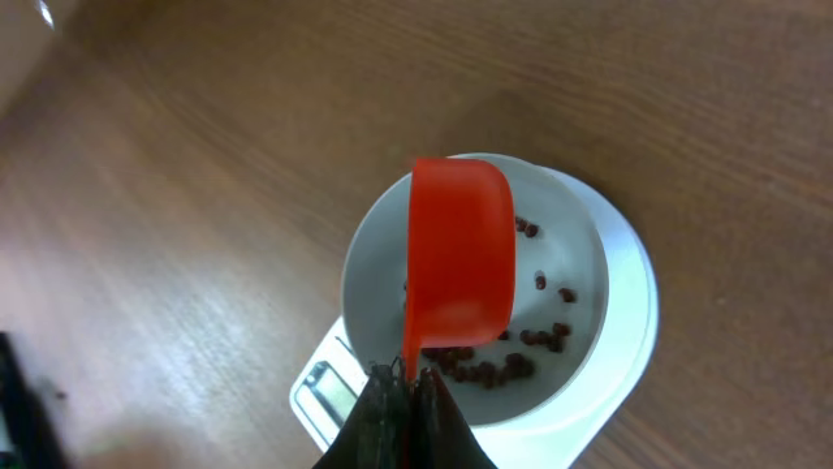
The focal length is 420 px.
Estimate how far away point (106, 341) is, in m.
0.41
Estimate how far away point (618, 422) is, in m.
0.22
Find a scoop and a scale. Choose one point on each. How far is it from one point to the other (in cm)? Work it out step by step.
Scoop: pixel (461, 214), depth ≈ 10.2 cm
Scale: pixel (542, 444), depth ≈ 20.8 cm
Difference in the image plane ≈ 12.1 cm
Depth difference = 20.8 - 10.2 = 10.6 cm
Total distance = √(difference in the image plane² + depth difference²) = √(12.1² + 10.6²) = 16.1 cm
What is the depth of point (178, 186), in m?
0.43
